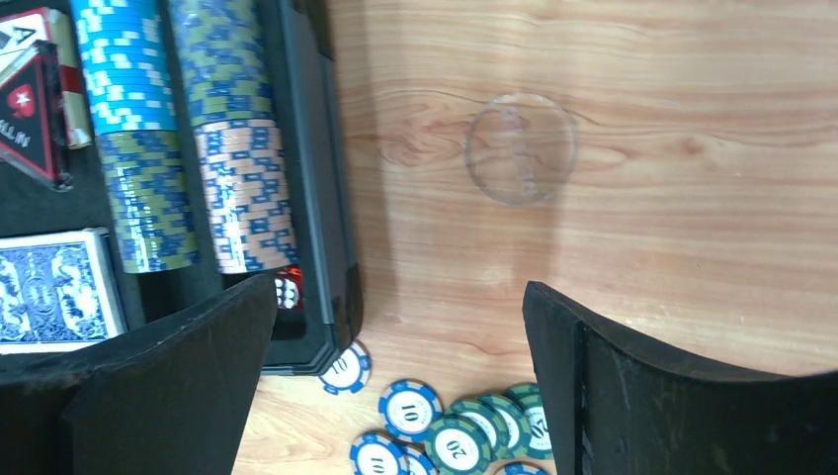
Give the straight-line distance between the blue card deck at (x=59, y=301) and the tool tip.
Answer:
About 7.9 in.
